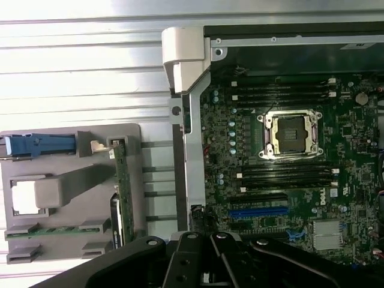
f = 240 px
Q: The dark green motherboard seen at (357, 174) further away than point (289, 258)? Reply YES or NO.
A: YES.
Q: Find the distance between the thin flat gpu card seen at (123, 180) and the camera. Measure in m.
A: Roughly 0.317m.
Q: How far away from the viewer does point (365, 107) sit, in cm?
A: Roughly 36.6cm.
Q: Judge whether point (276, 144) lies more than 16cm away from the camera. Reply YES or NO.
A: YES.
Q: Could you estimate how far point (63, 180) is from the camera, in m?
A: Roughly 0.237m.
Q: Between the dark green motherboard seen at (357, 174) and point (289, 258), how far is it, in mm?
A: Roughly 360mm.
